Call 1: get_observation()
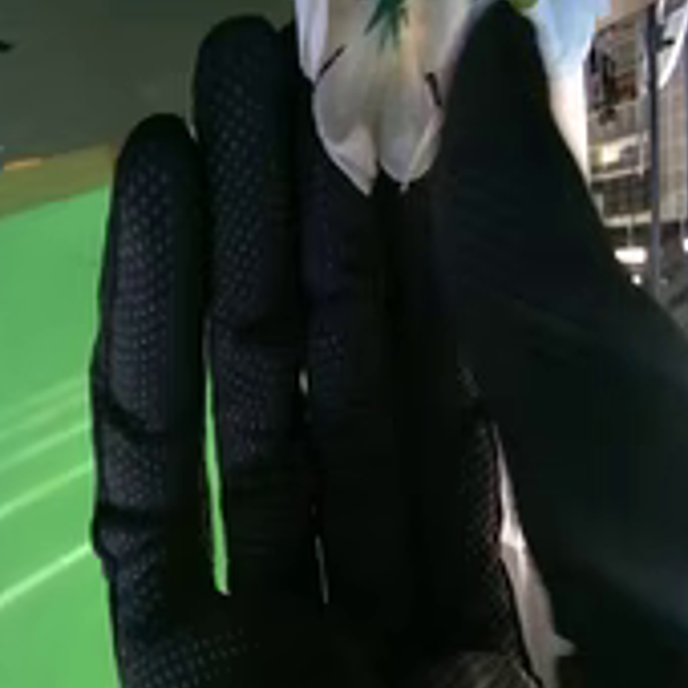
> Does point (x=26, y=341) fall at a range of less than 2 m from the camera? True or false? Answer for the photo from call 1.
True
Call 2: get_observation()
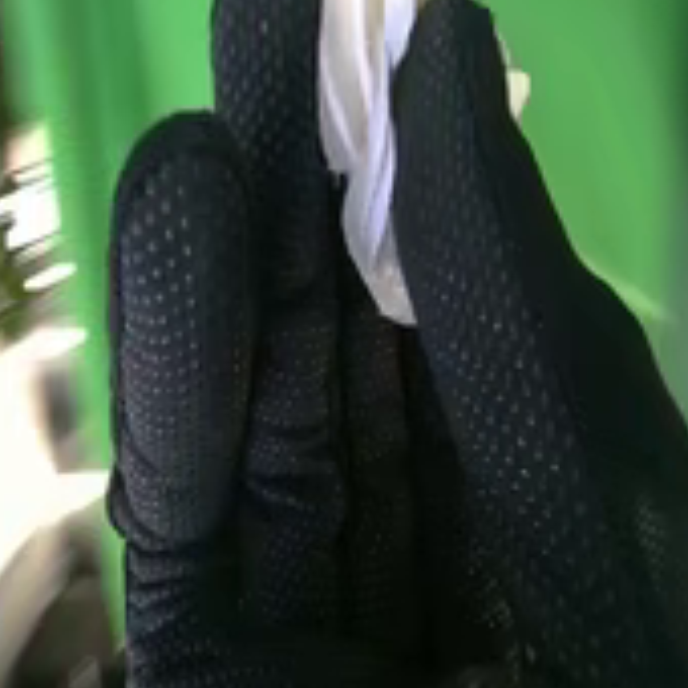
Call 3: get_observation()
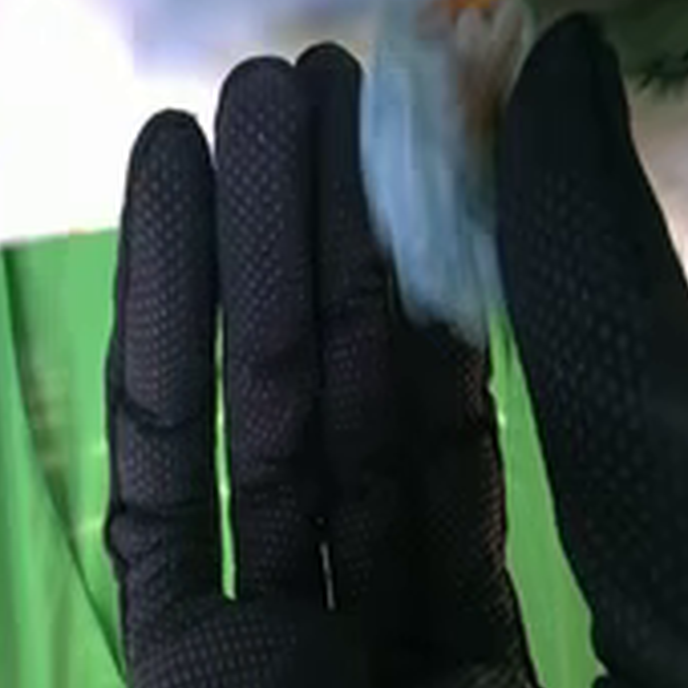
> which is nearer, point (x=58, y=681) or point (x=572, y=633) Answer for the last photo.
Point (x=58, y=681)
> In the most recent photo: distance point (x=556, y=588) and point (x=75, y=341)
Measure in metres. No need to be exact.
Approximately 1.46 m
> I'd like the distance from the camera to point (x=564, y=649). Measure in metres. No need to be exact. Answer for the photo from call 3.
Approximately 1.46 m
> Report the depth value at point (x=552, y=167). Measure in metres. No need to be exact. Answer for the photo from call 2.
Approximately 1.09 m
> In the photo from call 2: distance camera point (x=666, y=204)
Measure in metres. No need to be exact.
Approximately 1.08 m
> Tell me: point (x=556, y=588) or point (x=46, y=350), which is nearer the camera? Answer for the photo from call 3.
Point (x=46, y=350)
